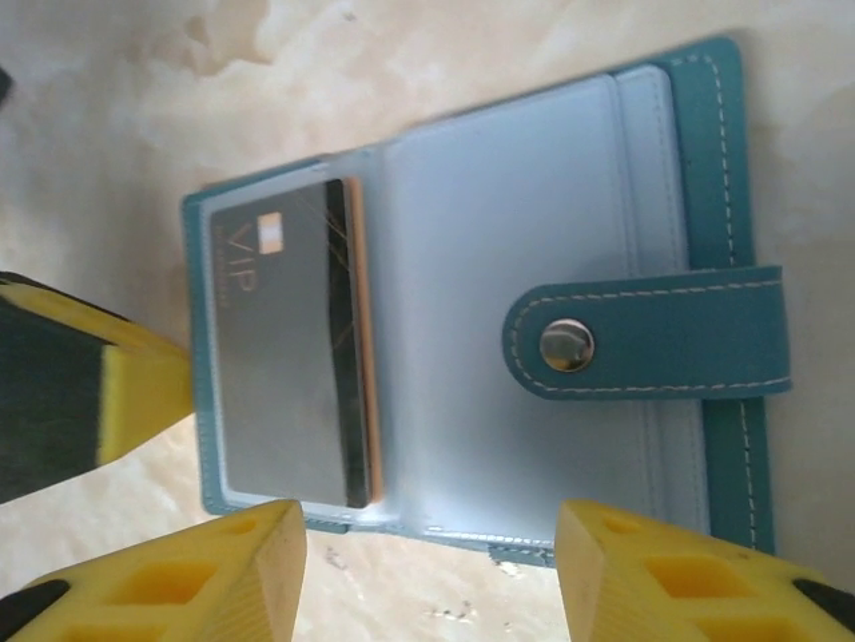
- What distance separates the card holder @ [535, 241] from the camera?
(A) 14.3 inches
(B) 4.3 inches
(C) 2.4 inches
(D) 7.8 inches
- B
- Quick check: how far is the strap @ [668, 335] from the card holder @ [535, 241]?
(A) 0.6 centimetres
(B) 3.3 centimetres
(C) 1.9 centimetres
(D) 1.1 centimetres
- B
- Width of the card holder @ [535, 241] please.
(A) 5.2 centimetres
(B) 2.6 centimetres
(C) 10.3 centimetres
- C
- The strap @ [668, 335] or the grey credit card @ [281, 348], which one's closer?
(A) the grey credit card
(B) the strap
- B
